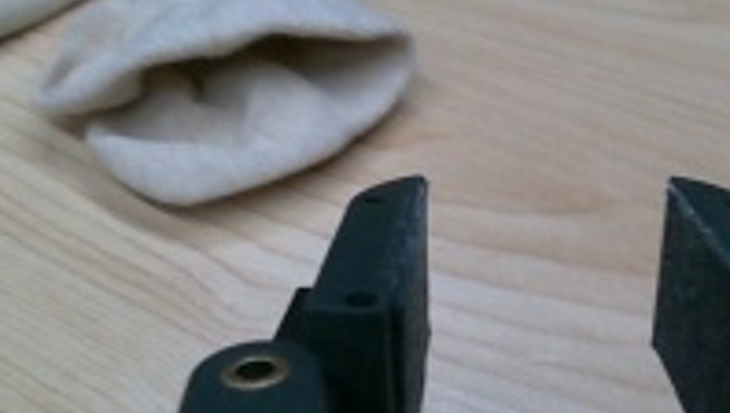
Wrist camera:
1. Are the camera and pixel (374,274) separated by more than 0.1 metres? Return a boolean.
false
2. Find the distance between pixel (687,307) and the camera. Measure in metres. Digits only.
0.091
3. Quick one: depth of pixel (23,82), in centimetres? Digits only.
24.4
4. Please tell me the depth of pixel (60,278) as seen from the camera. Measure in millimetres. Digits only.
189
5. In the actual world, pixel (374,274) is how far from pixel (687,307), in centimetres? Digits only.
3.9
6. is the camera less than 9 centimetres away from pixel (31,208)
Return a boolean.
false
